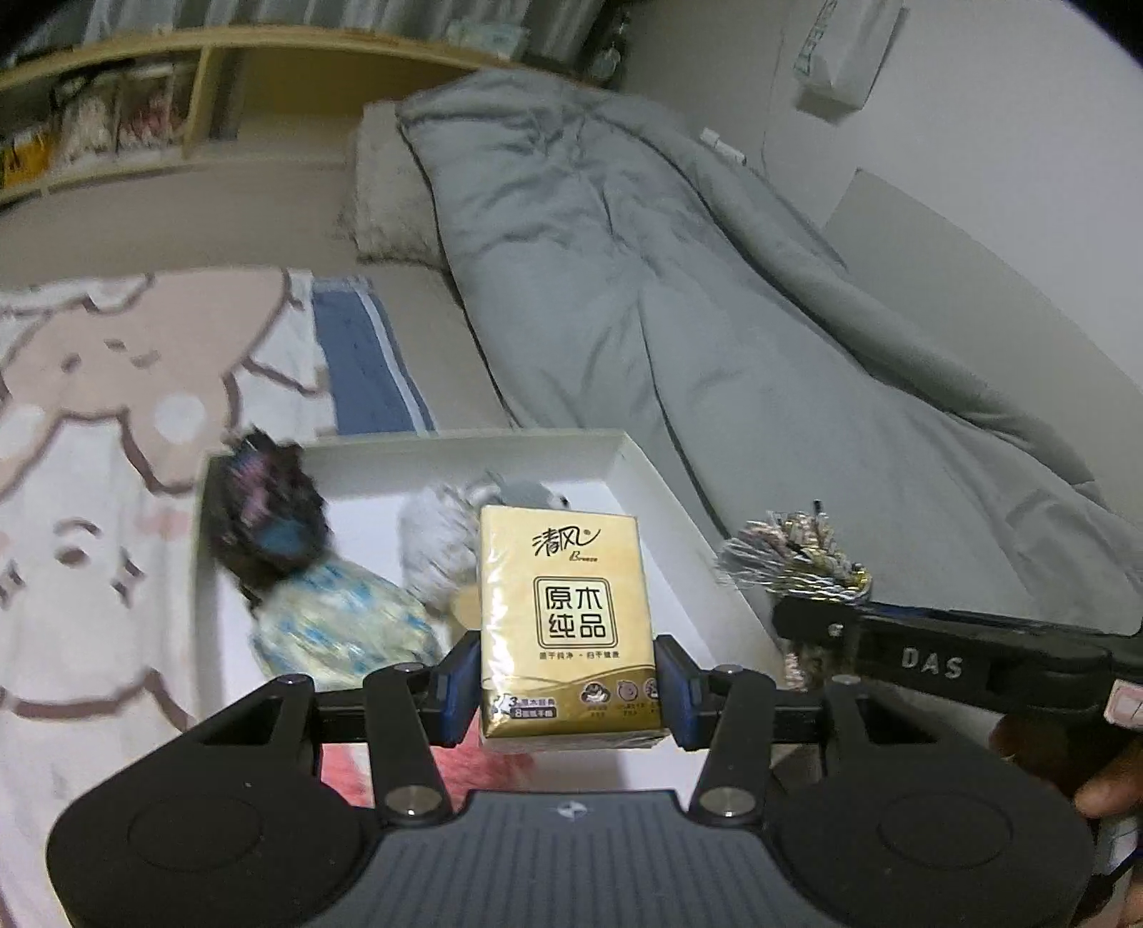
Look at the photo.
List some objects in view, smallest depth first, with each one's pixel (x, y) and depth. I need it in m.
- red cloth: [466, 767]; 0.211 m
- dark crumpled plastic wrapper: [266, 524]; 0.254 m
- gray white plush toy: [438, 525]; 0.303 m
- white storage box: [364, 482]; 0.341 m
- gray blanket: [610, 268]; 0.547 m
- beige pillow: [390, 215]; 0.644 m

